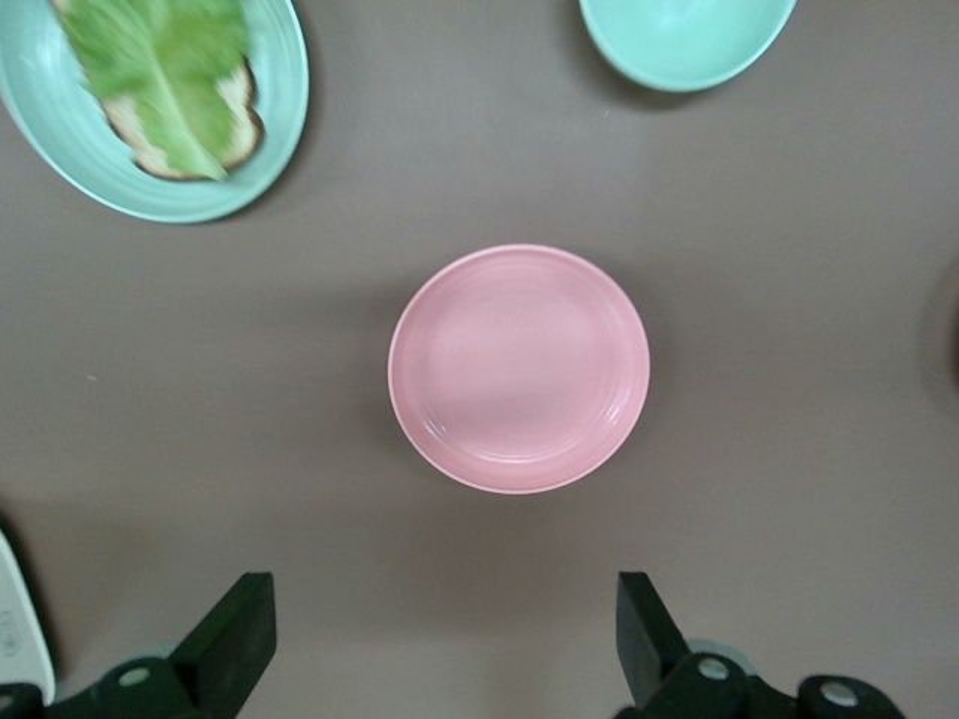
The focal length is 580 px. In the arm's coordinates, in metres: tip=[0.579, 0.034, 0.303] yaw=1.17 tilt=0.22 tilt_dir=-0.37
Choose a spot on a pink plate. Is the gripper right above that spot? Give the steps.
Pink plate: at (517, 369)
Going straight down, the gripper lands at: (467, 329)
Offset right in the image ≈ 0.039 m
Offset up in the image ≈ -0.033 m
Image right, in the arm's axes = (cos(yaw), sin(yaw)) = (cos(1.17), sin(1.17)) = (0.390, 0.921)
Image up, in the arm's axes = (-sin(yaw), cos(yaw)) = (-0.921, 0.390)
Move = offset right × image right + offset up × image up = 0.039 × (0.390, 0.921) + (-0.033) × (-0.921, 0.390) = (0.046, 0.023) m
Target = tip + move = (0.579, 0.034) + (0.046, 0.023) = (0.625, 0.057) m
Length of the move = √(0.046² + 0.023²) = 0.051 m
Lined up (within 0.02 m)? 0.051 ≥ 0.02, so no
